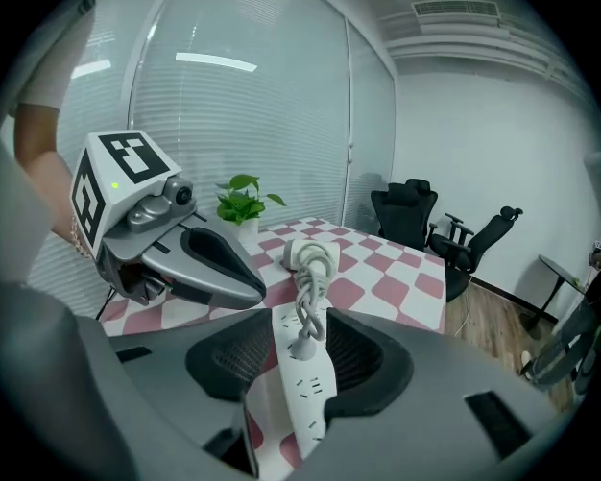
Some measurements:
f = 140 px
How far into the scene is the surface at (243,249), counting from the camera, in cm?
15.6cm

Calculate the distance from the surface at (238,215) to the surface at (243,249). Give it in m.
0.214m

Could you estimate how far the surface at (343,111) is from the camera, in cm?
68.9cm

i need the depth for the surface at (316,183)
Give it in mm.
750mm

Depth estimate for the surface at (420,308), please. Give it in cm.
21.2cm

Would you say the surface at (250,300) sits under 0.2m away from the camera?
Yes

